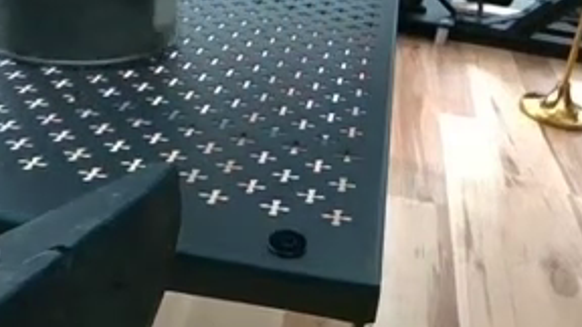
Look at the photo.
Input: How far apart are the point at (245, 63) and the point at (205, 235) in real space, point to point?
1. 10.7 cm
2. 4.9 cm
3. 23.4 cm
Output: 1.
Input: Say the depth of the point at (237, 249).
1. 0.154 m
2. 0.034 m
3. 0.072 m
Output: 1.
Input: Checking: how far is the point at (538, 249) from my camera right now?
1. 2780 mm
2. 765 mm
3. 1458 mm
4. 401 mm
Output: 4.
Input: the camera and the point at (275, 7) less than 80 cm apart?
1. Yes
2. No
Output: 1.
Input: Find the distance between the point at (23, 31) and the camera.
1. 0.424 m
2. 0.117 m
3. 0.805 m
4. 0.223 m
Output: 4.
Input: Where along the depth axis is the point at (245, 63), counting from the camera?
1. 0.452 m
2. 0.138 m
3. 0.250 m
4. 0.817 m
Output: 3.
